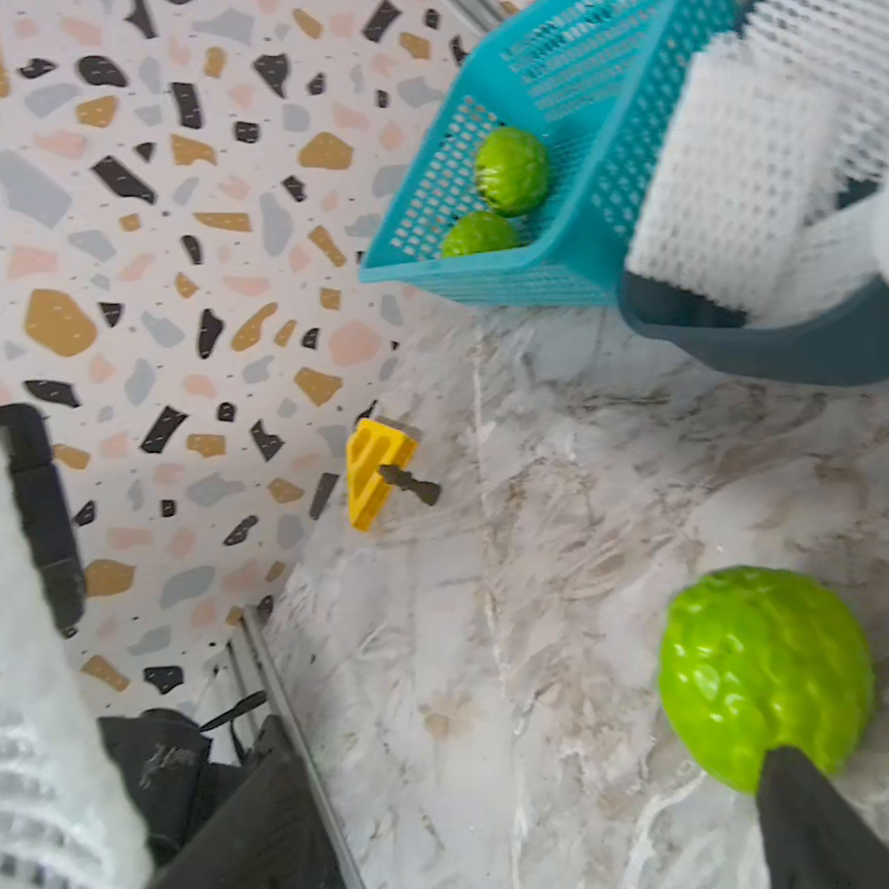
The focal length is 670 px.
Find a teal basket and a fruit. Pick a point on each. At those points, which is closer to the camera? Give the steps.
Teal basket: pixel (578, 72), depth ≈ 61.2 cm
Fruit: pixel (763, 646), depth ≈ 22.0 cm
Compare the depths: 22.0 < 61.2
Answer: fruit
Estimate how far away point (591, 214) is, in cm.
38.2
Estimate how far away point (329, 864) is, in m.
0.45
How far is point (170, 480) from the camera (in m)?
0.74
